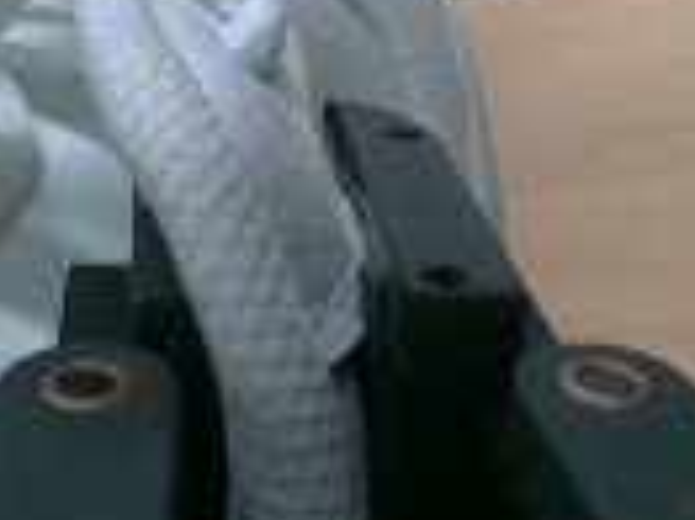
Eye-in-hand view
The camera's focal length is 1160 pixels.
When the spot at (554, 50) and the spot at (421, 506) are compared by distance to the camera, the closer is the spot at (421, 506).
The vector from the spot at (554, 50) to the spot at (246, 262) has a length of 327 millimetres.
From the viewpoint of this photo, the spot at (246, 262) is 82 millimetres away.
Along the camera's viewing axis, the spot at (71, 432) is 69 millimetres out.
